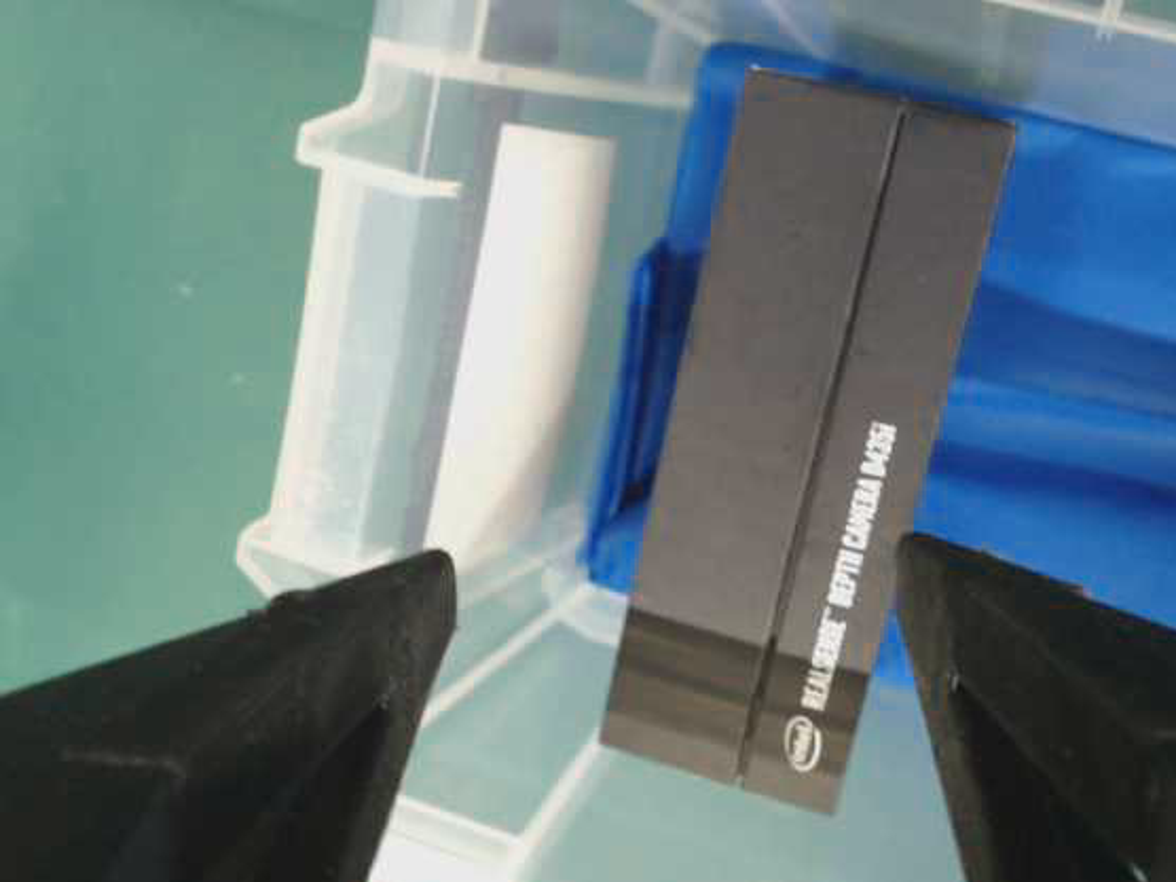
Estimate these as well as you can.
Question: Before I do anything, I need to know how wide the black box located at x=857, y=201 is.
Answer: 51 millimeters

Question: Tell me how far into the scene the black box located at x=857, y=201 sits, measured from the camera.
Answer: 255 millimeters

